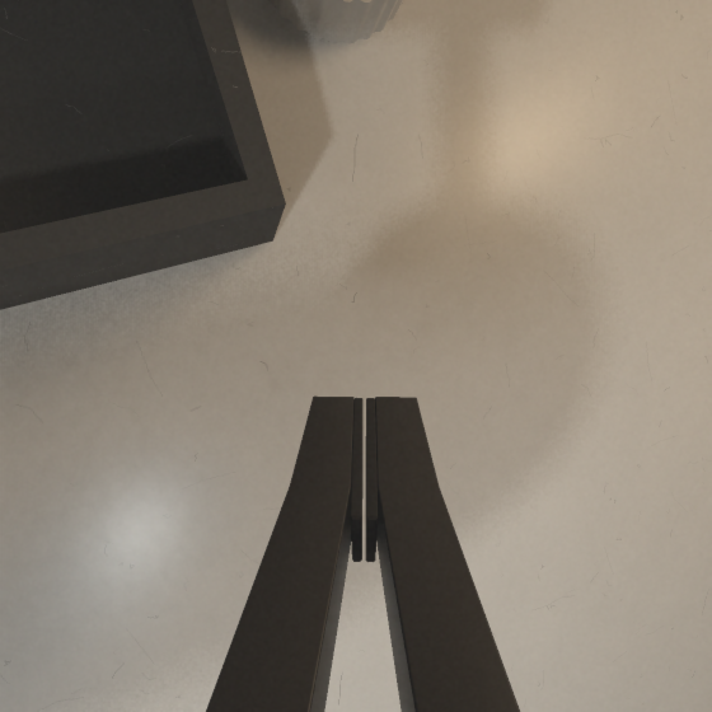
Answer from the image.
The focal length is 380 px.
| distance from camera to the surface at <618, 198> (centimeters) | 17.8 |
| distance from camera to the surface at <520, 323> (centimeters) | 17.4 |
| distance from camera to the surface at <95, 239> (centimeters) | 7.6 |
| distance from camera to the surface at <510, 462> (centimeters) | 18.4 |
| distance from camera to the surface at <396, 234> (centimeters) | 15.3 |
| distance from camera to the surface at <238, 301> (centimeters) | 14.2 |
